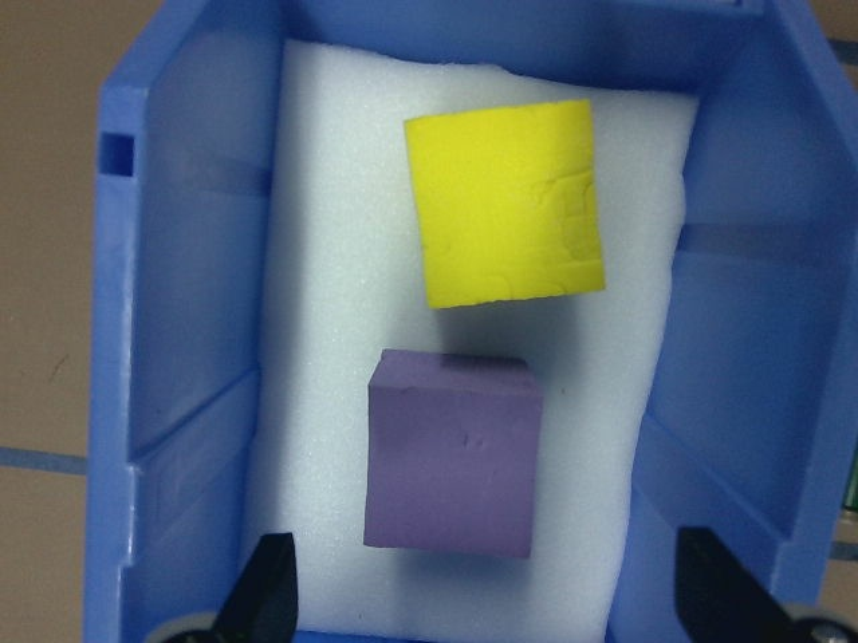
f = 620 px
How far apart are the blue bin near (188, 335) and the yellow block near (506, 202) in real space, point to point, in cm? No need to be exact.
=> The distance of the blue bin near (188, 335) from the yellow block near (506, 202) is about 11 centimeters.
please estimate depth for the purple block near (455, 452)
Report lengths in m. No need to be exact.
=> From where the picture was taken, the purple block near (455, 452) is about 0.21 meters away.
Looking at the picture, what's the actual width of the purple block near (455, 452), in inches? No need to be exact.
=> The breadth of the purple block near (455, 452) is about 2 inches.
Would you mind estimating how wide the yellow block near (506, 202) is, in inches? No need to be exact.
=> The yellow block near (506, 202) is roughly 2 inches across.
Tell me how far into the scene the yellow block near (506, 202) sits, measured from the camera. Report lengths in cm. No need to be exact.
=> In camera coordinates, the yellow block near (506, 202) has a depth of 20 centimeters.
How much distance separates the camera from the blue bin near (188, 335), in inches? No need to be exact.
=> From the lens, the blue bin near (188, 335) is about 8 inches away.
